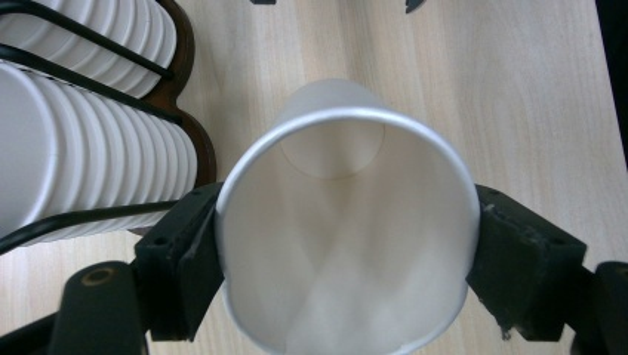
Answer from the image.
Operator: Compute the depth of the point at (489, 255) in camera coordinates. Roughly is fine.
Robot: about 8 cm
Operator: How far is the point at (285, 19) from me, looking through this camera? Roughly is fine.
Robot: about 24 cm
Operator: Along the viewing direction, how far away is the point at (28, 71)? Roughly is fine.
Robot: about 15 cm
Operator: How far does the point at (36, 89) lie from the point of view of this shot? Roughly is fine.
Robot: about 14 cm
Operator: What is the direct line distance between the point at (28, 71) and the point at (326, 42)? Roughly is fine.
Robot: about 17 cm
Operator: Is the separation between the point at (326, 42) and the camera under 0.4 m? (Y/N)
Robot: Y
